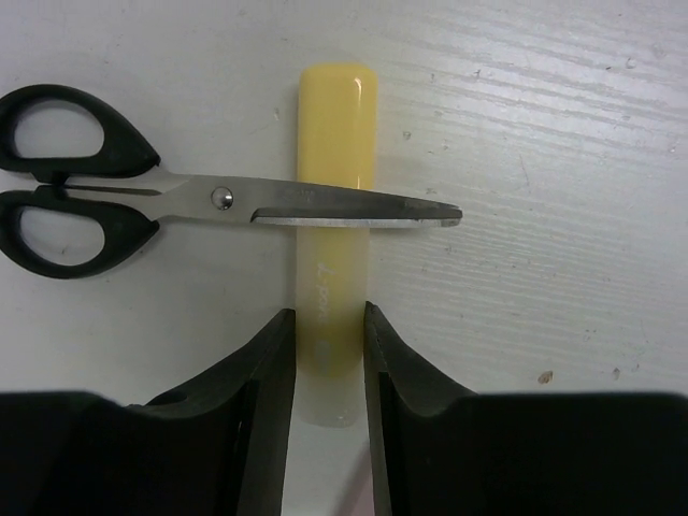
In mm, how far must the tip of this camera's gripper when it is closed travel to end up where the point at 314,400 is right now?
30

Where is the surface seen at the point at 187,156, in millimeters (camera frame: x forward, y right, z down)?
(143, -53, -35)

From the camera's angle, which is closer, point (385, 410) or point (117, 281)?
point (385, 410)

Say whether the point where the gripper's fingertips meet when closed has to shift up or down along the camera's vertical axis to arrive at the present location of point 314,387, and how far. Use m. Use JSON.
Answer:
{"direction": "down", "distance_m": 0.024}

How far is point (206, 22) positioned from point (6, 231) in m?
0.099

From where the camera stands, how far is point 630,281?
14.2 cm

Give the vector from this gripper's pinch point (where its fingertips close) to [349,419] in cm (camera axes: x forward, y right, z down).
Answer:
(0.3, 0.7, 3.8)

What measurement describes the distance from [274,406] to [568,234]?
0.109 m

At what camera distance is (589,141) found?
0.135 m

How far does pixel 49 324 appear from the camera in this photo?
0.513ft

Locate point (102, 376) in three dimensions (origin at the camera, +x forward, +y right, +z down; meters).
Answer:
(0.159, -0.092, 0.044)

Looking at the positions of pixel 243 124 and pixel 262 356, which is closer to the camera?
pixel 262 356

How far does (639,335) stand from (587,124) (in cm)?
7.4

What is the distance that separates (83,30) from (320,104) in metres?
0.085

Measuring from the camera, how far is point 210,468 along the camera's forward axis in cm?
5.5

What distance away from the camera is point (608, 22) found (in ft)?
0.421

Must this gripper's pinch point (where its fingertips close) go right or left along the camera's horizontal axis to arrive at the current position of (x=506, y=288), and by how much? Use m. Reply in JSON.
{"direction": "right", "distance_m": 0.060}

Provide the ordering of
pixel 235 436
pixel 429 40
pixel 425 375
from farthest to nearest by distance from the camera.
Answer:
pixel 429 40
pixel 425 375
pixel 235 436

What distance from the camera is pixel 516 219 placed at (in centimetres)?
14.0

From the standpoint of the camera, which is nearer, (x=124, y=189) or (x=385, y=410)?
(x=385, y=410)

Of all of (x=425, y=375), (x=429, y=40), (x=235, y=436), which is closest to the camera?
(x=235, y=436)

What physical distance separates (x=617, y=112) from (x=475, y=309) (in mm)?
77

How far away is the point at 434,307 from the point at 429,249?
0.020 m

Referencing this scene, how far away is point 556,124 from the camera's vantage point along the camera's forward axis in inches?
5.29

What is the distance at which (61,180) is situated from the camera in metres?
0.142

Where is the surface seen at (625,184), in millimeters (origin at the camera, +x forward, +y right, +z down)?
(136, 90, -25)

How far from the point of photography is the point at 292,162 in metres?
0.141
